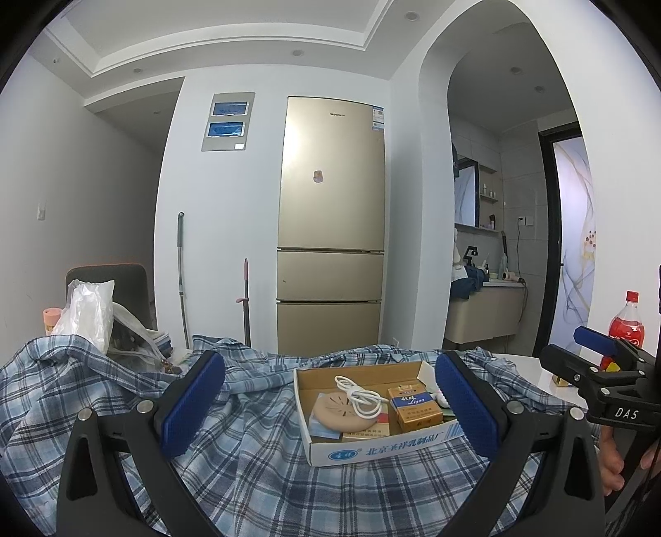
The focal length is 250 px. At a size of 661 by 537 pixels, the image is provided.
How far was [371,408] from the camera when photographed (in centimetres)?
28.7

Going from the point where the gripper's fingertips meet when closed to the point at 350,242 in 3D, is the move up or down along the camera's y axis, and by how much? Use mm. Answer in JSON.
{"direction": "up", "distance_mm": 210}

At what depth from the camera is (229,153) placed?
4.930 feet

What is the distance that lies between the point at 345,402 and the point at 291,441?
3.48 inches

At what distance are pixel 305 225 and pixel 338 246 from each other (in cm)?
18.4

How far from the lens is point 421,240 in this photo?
137.1 centimetres

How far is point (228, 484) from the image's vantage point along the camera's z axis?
0.176 metres

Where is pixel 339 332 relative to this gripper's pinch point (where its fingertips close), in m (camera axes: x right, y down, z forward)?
(0.046, 0.235, 1.124)

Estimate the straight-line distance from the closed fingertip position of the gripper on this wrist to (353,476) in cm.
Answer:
19.5

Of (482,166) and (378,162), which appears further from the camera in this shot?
(482,166)

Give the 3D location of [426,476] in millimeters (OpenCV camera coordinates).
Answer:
(107, 218, 203)

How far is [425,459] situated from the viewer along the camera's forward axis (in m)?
0.231

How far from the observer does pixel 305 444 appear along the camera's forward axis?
0.233 meters

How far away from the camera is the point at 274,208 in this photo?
1609mm

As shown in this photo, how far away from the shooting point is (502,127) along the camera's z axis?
171.6 cm

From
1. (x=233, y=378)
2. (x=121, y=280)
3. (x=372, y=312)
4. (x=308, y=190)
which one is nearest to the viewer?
(x=233, y=378)

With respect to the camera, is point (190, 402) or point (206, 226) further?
point (206, 226)

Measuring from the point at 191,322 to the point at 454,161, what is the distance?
6.919 feet

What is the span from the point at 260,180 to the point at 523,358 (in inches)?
66.41

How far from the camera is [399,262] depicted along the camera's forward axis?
64.35 inches

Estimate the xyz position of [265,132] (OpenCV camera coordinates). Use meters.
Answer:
(-0.454, -1.023, 1.529)

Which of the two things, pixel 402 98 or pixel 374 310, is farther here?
pixel 402 98

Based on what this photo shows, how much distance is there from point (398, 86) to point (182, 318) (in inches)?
92.91

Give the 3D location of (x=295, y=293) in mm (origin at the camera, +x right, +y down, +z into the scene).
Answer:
(-168, 67, 1195)

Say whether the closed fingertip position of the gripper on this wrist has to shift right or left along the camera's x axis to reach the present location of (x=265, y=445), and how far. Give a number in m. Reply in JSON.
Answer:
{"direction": "left", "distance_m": 0.074}

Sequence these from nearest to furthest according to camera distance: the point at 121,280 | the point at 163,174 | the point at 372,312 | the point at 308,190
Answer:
1. the point at 121,280
2. the point at 308,190
3. the point at 372,312
4. the point at 163,174

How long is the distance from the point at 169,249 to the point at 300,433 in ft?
5.499
